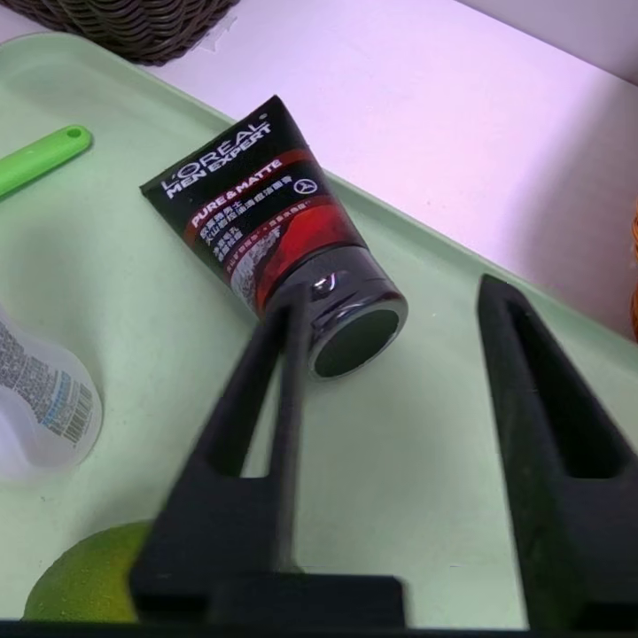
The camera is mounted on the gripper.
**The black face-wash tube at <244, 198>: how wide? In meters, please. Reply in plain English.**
About 0.052 metres across.

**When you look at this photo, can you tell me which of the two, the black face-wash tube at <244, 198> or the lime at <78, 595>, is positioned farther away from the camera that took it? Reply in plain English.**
That would be the black face-wash tube.

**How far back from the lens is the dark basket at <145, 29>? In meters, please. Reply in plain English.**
The depth is 0.274 metres.

